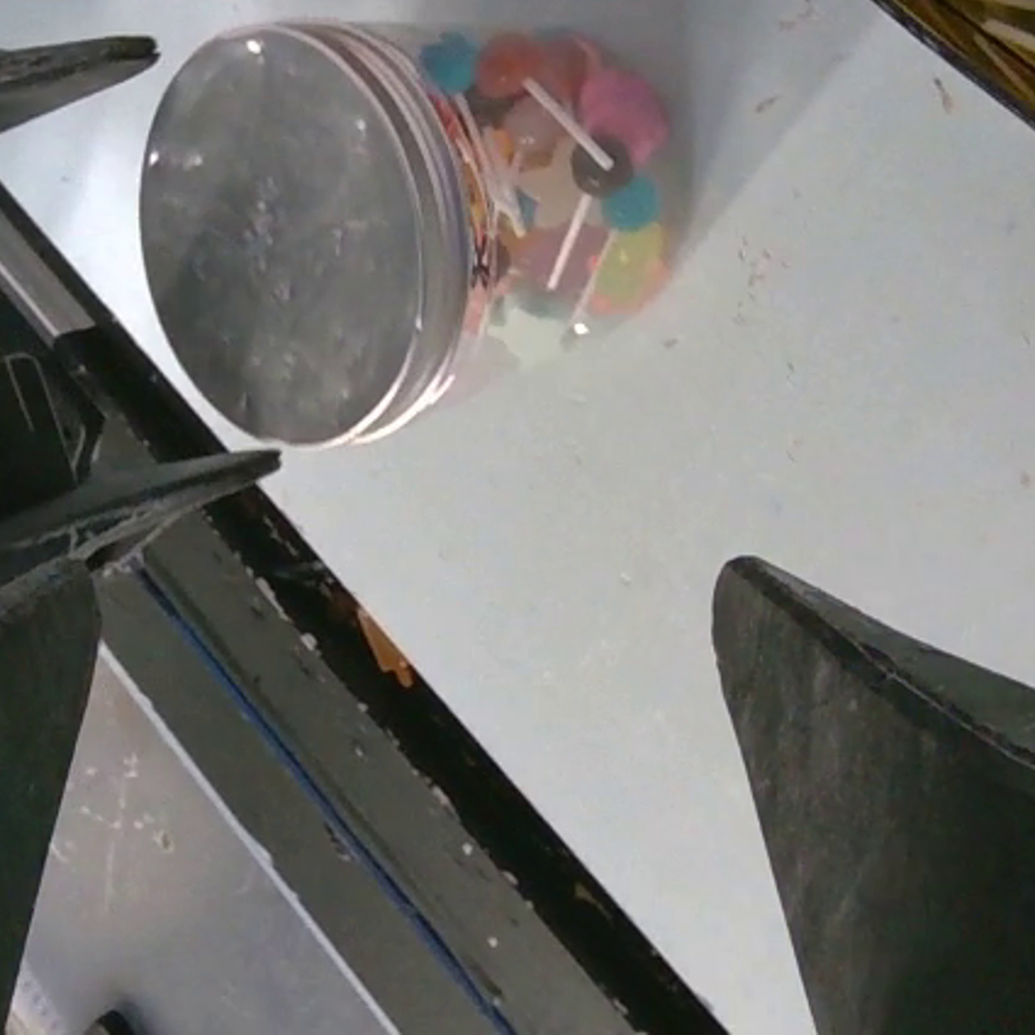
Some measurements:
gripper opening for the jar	7 cm
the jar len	13 cm
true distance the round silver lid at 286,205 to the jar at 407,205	3 cm
